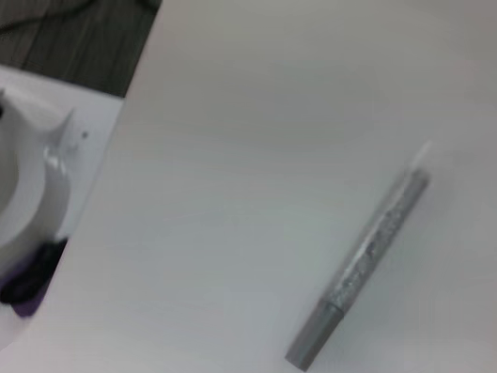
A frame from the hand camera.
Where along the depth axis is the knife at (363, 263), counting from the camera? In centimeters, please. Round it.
27 cm, roughly.
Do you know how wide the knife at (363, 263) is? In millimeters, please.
Something like 13 mm.
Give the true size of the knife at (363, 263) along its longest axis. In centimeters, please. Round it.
Looks like 12 cm.
